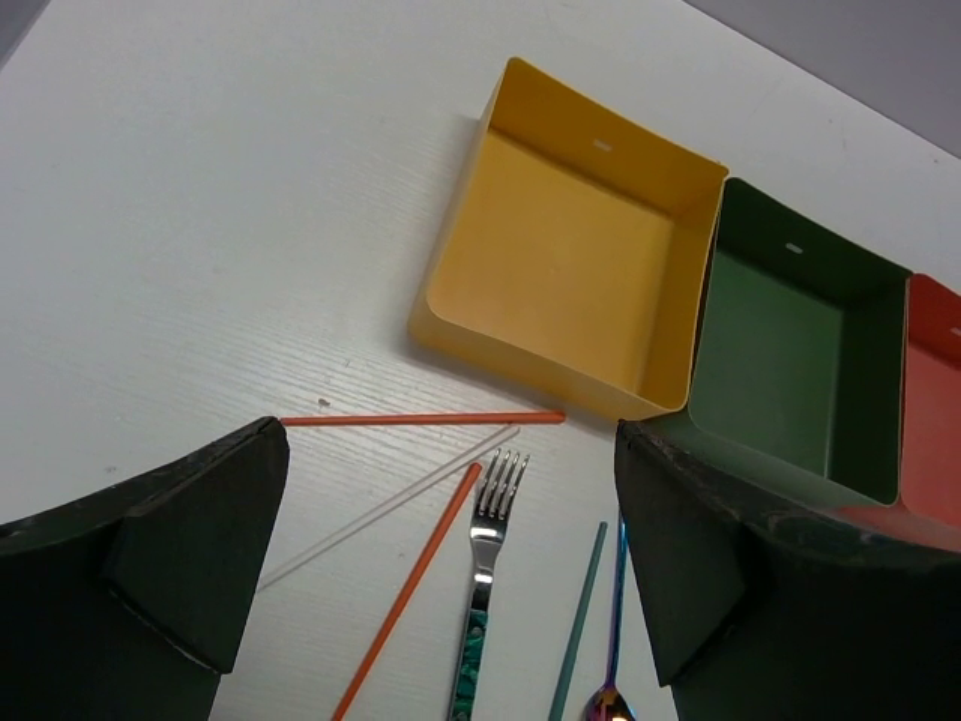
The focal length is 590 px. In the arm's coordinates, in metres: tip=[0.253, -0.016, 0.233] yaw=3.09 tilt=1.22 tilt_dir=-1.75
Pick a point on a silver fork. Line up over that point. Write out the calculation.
Silver fork: at (499, 487)
Going straight down, the gripper lands at: (333, 503)
Error right in the picture ~ 0.105 m
Error up in the picture ~ 0.014 m
Picture right, in the arm's axes = (cos(yaw), sin(yaw)) = (cos(3.09), sin(3.09)) = (-0.999, 0.052)
Picture up, in the arm's axes = (-sin(yaw), cos(yaw)) = (-0.052, -0.999)
Move = error right * picture right + error up * picture up = 0.105 * (-0.999, 0.052) + 0.014 * (-0.052, -0.999) = (-0.106, -0.009) m
New position = tip + move = (0.253, -0.016) + (-0.106, -0.009) = (0.147, -0.025) m
Distance to move = sqrt((-0.106)**2 + (-0.009)**2) = 0.106 m
Already lined up (within 0.02 m)? 0.106 >= 0.02, so no
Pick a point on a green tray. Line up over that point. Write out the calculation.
Green tray: at (792, 409)
Going straight down, the gripper lands at: (333, 503)
Error right in the picture ~ 0.361 m
Error up in the picture ~ 0.086 m
Picture right, in the arm's axes = (cos(yaw), sin(yaw)) = (cos(3.09), sin(3.09)) = (-0.999, 0.052)
Picture up, in the arm's axes = (-sin(yaw), cos(yaw)) = (-0.052, -0.999)
Move = error right * picture right + error up * picture up = 0.361 * (-0.999, 0.052) + 0.086 * (-0.052, -0.999) = (-0.365, -0.067) m
New position = tip + move = (0.253, -0.016) + (-0.365, -0.067) = (-0.112, -0.083) m
Distance to move = sqrt((-0.365)**2 + (-0.067)**2) = 0.371 m
Already lined up (within 0.02 m)? 0.371 >= 0.02, so no
